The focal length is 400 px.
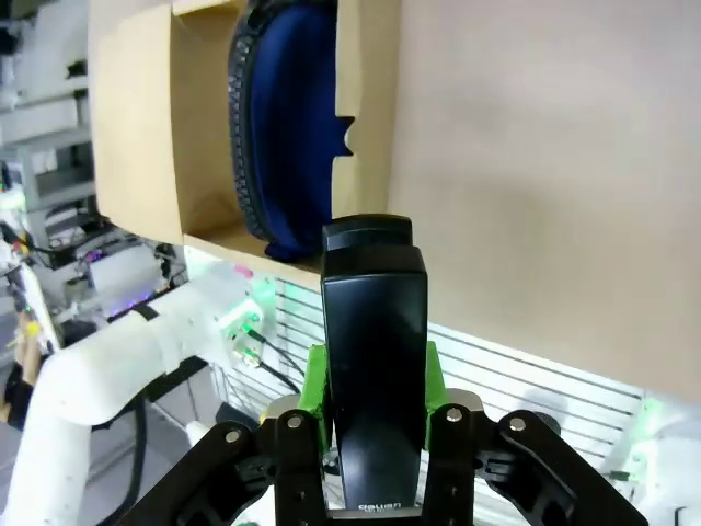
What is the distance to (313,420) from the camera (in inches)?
4.08

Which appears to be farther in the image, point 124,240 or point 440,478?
point 124,240

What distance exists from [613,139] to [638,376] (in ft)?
0.644

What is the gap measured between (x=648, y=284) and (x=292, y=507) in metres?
0.296

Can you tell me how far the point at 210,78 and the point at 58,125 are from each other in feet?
10.390

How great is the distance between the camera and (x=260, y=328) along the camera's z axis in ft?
2.263

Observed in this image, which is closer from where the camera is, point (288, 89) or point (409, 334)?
point (409, 334)

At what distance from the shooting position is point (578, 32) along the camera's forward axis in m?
0.208

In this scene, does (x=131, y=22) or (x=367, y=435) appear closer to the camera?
(x=367, y=435)

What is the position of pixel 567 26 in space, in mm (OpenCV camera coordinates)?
(151, -170, 211)

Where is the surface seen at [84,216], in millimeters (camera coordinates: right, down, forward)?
(-1663, -344, 2109)

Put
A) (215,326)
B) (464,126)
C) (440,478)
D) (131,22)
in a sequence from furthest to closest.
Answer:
1. (215,326)
2. (131,22)
3. (464,126)
4. (440,478)

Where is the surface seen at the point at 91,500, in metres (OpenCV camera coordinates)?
(-2.225, 1.970, 2.512)

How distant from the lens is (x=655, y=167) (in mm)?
215

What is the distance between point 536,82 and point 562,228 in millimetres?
109

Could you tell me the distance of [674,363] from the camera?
0.812 feet

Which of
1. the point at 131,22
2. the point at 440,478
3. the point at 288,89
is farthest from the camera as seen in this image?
the point at 131,22

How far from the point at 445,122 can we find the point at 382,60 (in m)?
0.067

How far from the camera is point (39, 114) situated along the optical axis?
228.9cm

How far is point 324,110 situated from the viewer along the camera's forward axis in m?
0.284

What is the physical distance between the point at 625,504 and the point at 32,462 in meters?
0.616

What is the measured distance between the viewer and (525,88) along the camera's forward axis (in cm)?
24.6

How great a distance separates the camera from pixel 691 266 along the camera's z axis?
8.65 inches
